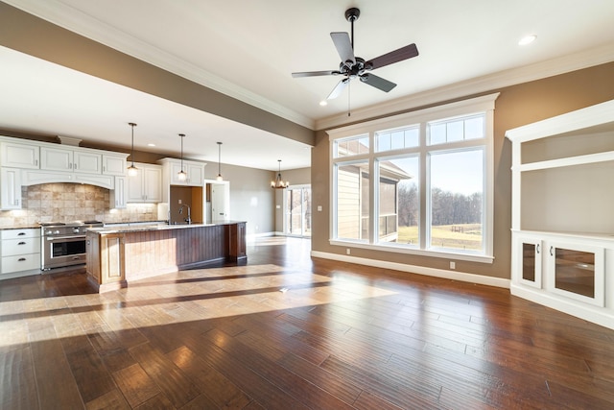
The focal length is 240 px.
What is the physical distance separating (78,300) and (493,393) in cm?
484

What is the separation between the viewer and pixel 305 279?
4289mm

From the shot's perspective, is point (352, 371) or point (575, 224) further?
point (575, 224)

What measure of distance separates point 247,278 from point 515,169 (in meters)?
4.64

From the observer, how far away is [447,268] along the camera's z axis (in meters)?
4.36

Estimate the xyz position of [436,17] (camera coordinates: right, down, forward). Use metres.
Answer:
(1.45, -2.10, 2.71)

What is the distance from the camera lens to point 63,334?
2494mm

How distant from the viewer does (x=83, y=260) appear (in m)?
5.20

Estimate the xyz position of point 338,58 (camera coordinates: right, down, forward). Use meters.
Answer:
(0.45, -2.11, 3.47)

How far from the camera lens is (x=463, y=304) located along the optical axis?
3213 mm

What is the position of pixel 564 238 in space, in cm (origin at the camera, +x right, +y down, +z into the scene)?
(327, 43, 305)

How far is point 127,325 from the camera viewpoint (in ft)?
8.83

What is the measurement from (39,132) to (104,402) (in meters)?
6.03

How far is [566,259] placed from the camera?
10.0ft

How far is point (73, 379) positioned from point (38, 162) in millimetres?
5120

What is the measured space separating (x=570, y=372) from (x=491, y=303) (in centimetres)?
136

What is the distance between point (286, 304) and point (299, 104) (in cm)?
383

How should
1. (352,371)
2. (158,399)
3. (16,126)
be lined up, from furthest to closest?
(16,126)
(352,371)
(158,399)

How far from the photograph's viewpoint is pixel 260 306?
10.4ft

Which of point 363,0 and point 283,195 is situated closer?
point 363,0

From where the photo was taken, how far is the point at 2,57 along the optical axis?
2.45 m

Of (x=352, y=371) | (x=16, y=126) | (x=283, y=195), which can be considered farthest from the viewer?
(x=283, y=195)

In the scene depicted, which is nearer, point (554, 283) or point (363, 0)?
point (363, 0)
